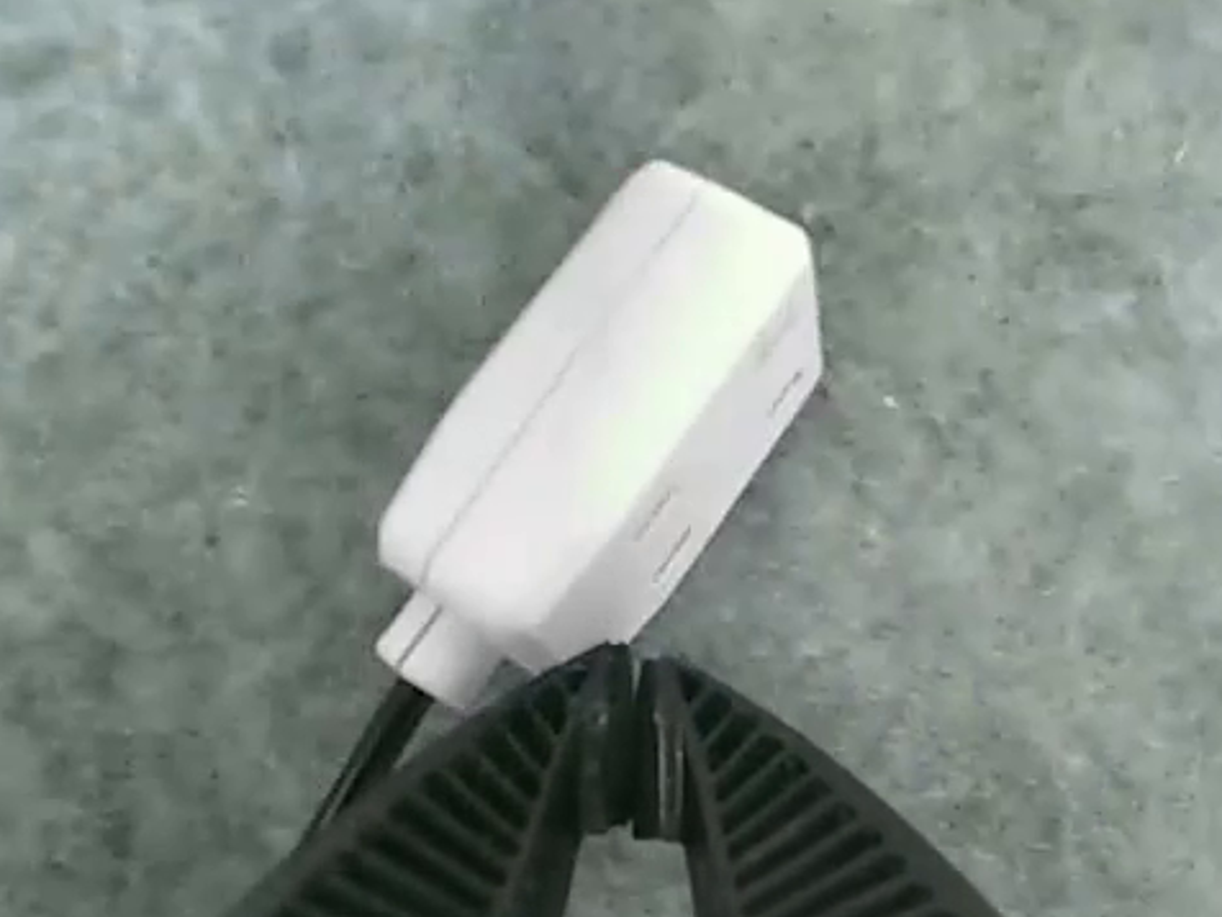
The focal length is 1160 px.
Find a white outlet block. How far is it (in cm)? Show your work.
Pixel: (602, 425)
Endpoints: (423, 690), (769, 211)
Apparent size = √((769 - 423)² + (690 - 211)²) = 591 px
True size ≈ 6.4 cm
Distance = focal length · true size / apparent size = 1160 · 6.4 / 591 = 12.6 cm
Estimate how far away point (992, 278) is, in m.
0.152
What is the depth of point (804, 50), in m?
0.150
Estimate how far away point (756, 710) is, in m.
0.115
